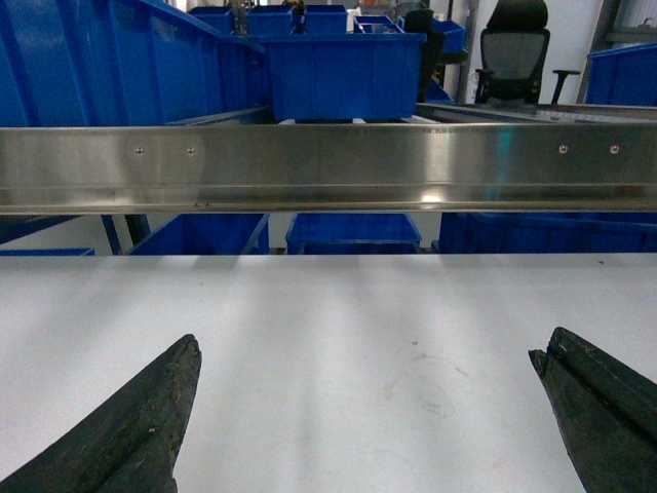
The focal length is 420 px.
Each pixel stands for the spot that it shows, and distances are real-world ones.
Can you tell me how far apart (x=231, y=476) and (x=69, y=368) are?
206 millimetres

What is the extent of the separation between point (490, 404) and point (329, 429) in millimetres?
136

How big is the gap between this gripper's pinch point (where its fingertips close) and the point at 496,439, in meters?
0.271

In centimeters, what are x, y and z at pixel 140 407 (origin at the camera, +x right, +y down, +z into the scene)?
(-3.6, 2.7, 7.4)

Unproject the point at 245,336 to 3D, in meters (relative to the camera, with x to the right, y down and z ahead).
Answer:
(-0.095, 0.081, 0.422)

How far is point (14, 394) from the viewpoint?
35.8 cm

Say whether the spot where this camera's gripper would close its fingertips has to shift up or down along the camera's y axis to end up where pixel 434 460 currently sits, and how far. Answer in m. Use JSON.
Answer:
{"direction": "down", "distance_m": 0.127}

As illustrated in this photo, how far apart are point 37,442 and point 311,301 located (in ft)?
0.889

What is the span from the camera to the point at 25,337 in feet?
1.386

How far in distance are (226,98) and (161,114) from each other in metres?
0.331

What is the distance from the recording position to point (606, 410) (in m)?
0.082

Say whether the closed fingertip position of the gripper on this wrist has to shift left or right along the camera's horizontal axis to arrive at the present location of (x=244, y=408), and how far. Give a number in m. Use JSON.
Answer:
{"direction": "left", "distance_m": 0.087}

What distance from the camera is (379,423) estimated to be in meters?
0.329

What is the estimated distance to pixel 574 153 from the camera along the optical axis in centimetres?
46.1

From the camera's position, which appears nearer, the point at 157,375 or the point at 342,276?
the point at 157,375

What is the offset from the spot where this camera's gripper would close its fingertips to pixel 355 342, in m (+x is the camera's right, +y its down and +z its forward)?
(0.008, 0.063, 0.313)

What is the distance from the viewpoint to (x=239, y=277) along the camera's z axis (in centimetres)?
51.5

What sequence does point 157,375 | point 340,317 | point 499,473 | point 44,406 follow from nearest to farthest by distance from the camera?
1. point 157,375
2. point 499,473
3. point 44,406
4. point 340,317

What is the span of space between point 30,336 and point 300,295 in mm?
282

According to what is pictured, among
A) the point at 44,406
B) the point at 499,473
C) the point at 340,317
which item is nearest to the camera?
the point at 499,473

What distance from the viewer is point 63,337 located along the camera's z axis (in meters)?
0.422

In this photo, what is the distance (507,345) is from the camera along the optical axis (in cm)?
40.8

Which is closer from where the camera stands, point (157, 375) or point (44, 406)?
point (157, 375)

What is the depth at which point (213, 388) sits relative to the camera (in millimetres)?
360

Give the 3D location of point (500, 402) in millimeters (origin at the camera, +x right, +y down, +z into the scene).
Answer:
(136, 123, 348)

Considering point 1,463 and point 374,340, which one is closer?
point 1,463

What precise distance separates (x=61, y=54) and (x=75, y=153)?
0.327ft
